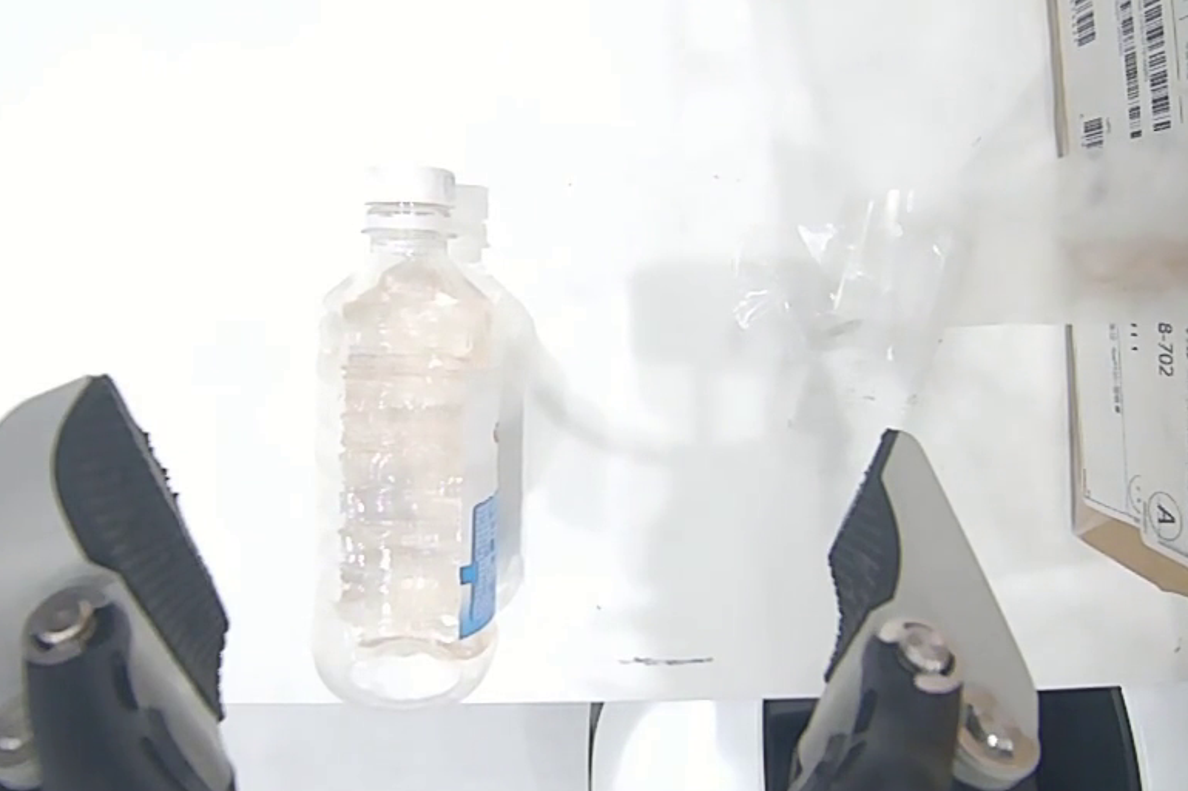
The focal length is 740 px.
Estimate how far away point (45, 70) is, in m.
0.284
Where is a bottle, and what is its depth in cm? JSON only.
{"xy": [403, 335], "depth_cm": 23.7}
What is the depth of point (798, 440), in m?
0.279
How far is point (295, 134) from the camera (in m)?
0.278
